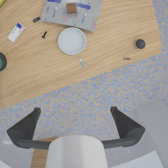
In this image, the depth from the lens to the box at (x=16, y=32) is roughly 331 millimetres.
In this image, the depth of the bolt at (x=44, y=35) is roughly 365 millimetres.
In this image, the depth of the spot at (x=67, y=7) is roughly 284 millimetres.
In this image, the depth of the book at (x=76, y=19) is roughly 333 millimetres.
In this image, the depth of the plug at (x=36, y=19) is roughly 331 millimetres.
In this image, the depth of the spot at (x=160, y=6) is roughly 1060 millimetres.
